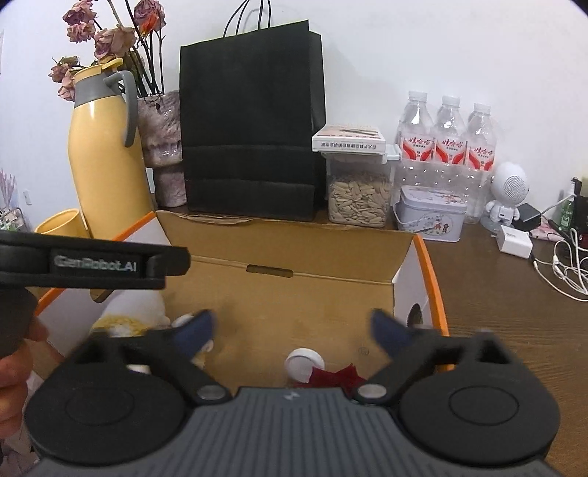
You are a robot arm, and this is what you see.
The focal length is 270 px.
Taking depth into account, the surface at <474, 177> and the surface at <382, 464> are 50.4 cm apart.
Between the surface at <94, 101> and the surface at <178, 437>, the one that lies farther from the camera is the surface at <94, 101>.
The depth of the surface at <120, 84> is 34.0 cm.
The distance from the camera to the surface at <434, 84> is 38.4 cm.
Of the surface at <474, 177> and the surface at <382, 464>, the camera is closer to the surface at <382, 464>.
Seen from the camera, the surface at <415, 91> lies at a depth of 40.3 cm.
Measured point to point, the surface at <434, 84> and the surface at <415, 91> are 4.1 cm apart.
